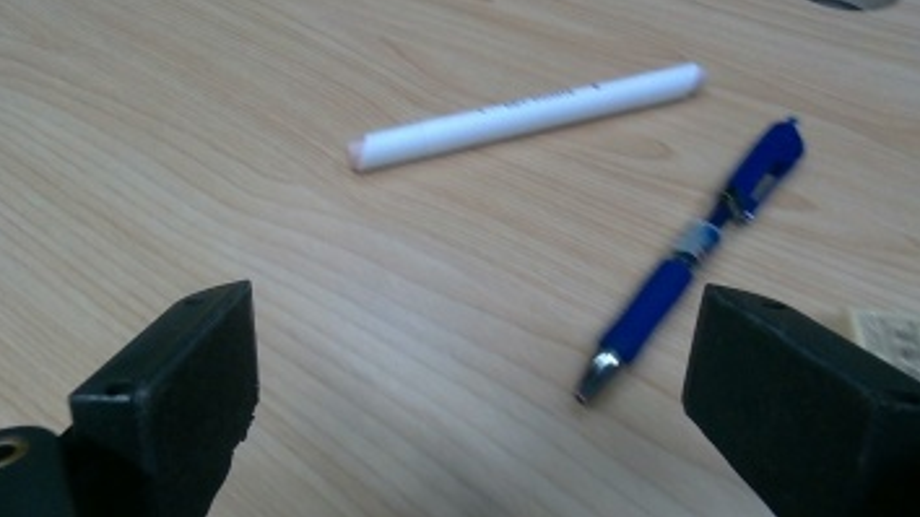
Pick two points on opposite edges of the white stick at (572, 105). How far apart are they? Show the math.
Physical size ≈ 14.4 cm
Edge pixels: (349, 155), (704, 76)
Size in the image = √((704 - 349)² + (155 - 76)²) = 364 px
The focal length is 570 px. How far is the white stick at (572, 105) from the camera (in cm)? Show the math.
Distance = focal length × physical size / size in the image = 570 × 14.4 / 364 = 22.5 cm
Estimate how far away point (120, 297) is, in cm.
18.1
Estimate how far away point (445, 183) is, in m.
0.206
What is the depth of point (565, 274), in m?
0.181
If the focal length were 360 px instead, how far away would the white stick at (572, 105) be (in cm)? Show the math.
Distance = focal length × physical size / size in the image = 360 × 14.4 / 364 = 14.2 cm
